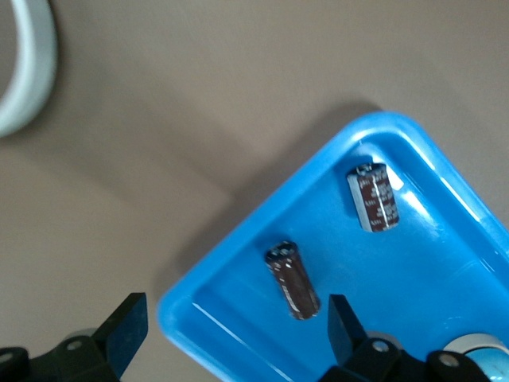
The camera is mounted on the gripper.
Operator: Turn the image a quarter turn counterclockwise. Which of the white C-shaped clamp or the dark cylindrical capacitor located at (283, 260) would then be further right?
Robot: The dark cylindrical capacitor.
Operator: If the white C-shaped clamp slid steadily leftward across the picture while the dark cylindrical capacitor stayed put, would their side-to-side gap shrink at first?
Robot: No.
Operator: Would you agree or disagree that, from the camera's view, the white C-shaped clamp is not on the gripper's left?
Robot: Disagree.
Operator: Suppose the image is mirrored so that its top and bottom trade places. Is the tray located at (425, 282) then on the left or right side?
Robot: Right.
Operator: Which image half, right or left, should the arm drop a lid in so it is on the other side from the part of the tray located at (425, 282)?
Robot: Left.
Operator: If you crop this photo from the bottom edge upward, is the dark cylindrical capacitor the last of the two to be cut away, compared with the white C-shaped clamp?
Robot: No.
